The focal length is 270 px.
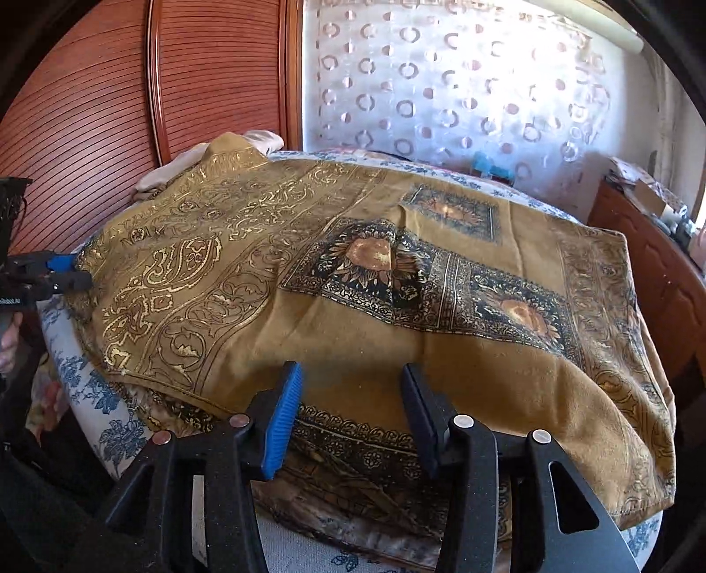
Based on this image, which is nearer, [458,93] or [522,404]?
[522,404]

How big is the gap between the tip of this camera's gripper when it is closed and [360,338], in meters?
0.018

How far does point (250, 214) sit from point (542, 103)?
2053 millimetres

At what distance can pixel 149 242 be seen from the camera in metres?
0.183

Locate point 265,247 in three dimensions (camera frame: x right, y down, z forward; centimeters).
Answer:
(-6.3, -3.8, 18.9)

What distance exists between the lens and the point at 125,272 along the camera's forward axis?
155 mm

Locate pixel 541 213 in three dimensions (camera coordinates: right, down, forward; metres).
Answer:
(0.230, -0.105, 0.262)

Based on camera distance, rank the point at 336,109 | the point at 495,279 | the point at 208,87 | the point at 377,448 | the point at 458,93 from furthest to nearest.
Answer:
the point at 336,109
the point at 458,93
the point at 208,87
the point at 495,279
the point at 377,448

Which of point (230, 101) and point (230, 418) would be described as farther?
point (230, 101)

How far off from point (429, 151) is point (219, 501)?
2.157 metres

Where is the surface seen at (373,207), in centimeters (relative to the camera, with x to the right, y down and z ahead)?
(1.9, -8.5, 24.2)

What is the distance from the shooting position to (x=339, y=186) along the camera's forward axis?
28.8 centimetres

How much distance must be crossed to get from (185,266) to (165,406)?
9.9cm

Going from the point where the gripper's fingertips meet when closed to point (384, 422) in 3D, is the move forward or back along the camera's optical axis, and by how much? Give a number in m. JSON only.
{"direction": "back", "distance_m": 0.024}

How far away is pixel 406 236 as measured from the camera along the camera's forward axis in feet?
0.644

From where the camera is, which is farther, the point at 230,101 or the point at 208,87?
the point at 230,101

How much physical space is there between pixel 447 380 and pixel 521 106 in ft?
6.795

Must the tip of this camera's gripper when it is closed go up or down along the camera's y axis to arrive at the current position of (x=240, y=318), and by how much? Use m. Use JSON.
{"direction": "up", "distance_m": 0.027}

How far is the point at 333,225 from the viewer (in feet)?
0.699

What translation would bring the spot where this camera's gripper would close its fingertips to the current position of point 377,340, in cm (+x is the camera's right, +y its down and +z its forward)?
(1.1, -1.7, 0.2)

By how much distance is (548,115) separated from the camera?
1157 mm

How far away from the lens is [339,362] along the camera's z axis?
0.124 meters

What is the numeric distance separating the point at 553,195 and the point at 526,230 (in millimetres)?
1931

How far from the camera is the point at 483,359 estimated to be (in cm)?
11.3

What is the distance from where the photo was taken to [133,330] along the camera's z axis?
12.2 centimetres

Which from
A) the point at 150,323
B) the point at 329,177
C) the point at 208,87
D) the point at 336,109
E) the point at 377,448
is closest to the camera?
the point at 377,448

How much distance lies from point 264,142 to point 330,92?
191.1cm
